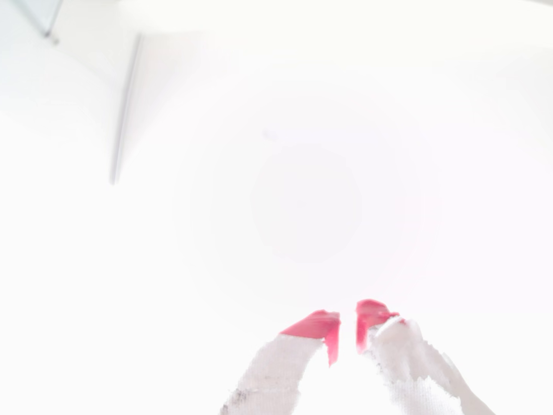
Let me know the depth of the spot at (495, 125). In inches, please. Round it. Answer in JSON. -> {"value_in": 8}
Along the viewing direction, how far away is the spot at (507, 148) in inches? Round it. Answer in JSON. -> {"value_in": 8}
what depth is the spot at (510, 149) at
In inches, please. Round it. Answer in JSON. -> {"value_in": 8}
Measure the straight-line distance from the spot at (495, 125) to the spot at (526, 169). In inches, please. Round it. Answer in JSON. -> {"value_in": 1}
